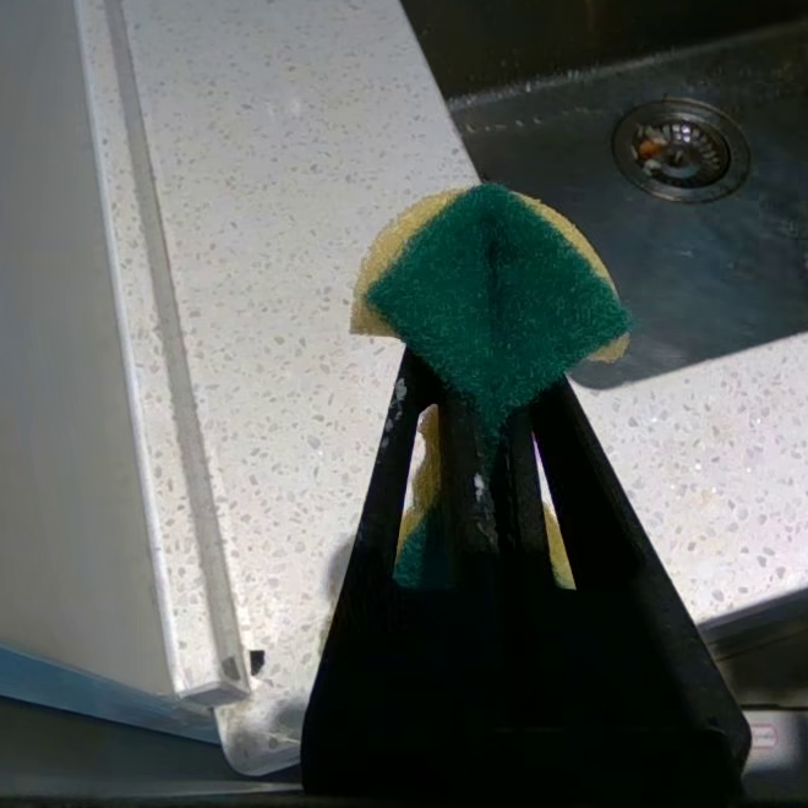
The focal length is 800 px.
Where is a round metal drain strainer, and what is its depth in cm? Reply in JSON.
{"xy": [681, 151], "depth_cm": 69.7}
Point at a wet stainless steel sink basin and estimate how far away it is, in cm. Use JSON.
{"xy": [768, 236], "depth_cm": 65.4}
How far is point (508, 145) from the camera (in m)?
0.699
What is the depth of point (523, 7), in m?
0.662
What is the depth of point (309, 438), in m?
0.325
